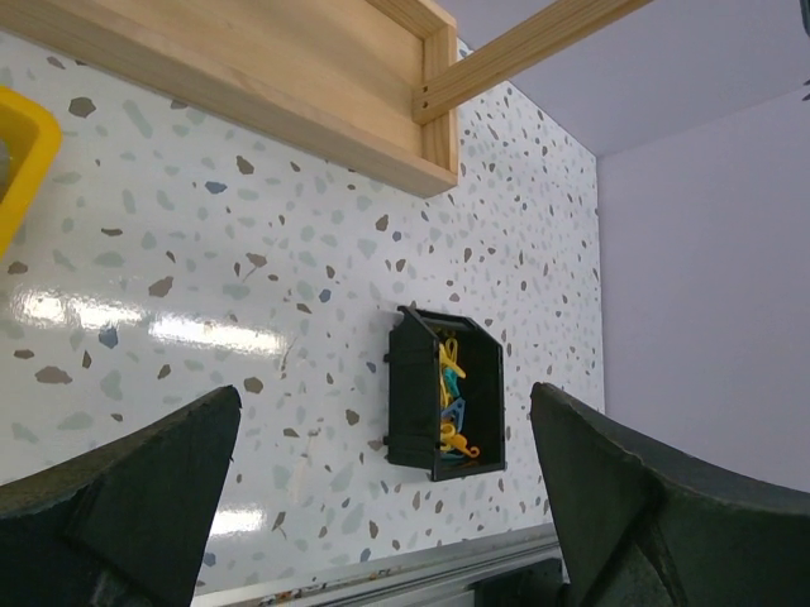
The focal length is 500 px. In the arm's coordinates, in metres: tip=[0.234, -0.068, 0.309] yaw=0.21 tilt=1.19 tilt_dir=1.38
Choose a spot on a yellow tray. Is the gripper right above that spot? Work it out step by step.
Yellow tray: pixel (29, 129)
Spot straight below the gripper: (112, 394)
Gap right in the image ≈ -0.075 m
Gap up in the image ≈ 0.158 m
Image right, in the arm's axes = (cos(yaw), sin(yaw)) = (cos(0.21), sin(0.21)) = (0.978, 0.208)
Image up, in the arm's axes = (-sin(yaw), cos(yaw)) = (-0.208, 0.978)
Move = gap right × image right + gap up × image up = -0.075 × (0.978, 0.208) + 0.158 × (-0.208, 0.978) = (-0.106, 0.139) m
New position = tip + move = (0.234, -0.068) + (-0.106, 0.139) = (0.128, 0.071) m
Distance to move = √((-0.106)² + 0.139²) = 0.175 m
Lined up (within 0.02 m)? 0.175 ≥ 0.02, so no
